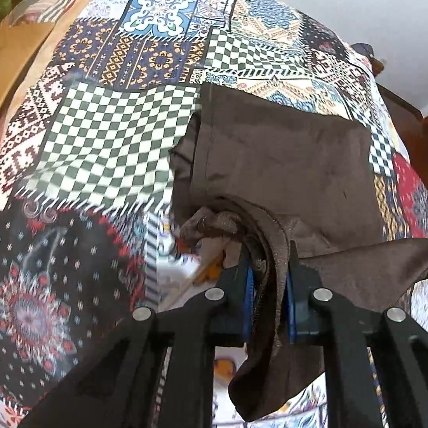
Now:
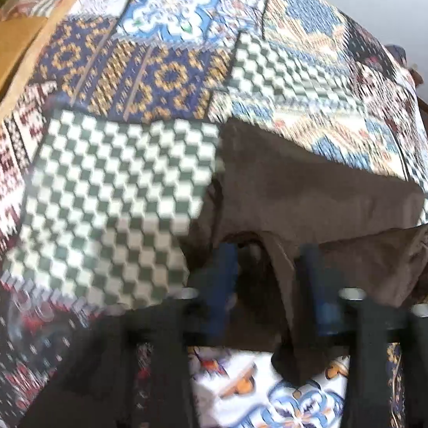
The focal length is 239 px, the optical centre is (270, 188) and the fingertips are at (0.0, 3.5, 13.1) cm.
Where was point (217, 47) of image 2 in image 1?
[195, 39]
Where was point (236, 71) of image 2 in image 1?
[209, 54]
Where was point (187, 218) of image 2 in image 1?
[173, 137]
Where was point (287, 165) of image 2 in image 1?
[248, 107]
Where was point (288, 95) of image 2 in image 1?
[249, 68]
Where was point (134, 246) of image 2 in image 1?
[131, 164]
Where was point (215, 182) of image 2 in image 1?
[195, 114]
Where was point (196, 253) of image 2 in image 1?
[178, 157]
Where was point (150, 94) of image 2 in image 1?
[146, 72]
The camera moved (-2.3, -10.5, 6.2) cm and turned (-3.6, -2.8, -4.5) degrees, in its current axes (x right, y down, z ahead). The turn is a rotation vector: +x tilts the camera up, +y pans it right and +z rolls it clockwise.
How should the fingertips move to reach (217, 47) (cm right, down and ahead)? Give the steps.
In image 1: (195, 39)
Lens distortion: too large to triangulate
Depth by eye ≈ 26.9 cm
Right of the camera ≈ -7.0 cm
Down from the camera ≈ -18.5 cm
From the fingertips = (right, down, depth) - fingertips = (-7.0, -18.5, 26.9) - (0.0, 3.5, 13.1) = (-7.0, -22.0, 13.8) cm
Between the fingers? no
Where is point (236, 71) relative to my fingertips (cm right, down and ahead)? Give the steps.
In image 1: (209, 54)
Lens distortion: too large to triangulate
Depth by eye ≈ 27.1 cm
Right of the camera ≈ -4.3 cm
Down from the camera ≈ -14.7 cm
From the fingertips = (right, down, depth) - fingertips = (-4.3, -14.7, 27.1) - (0.0, 3.5, 13.1) = (-4.3, -18.2, 14.0) cm
Between the fingers? no
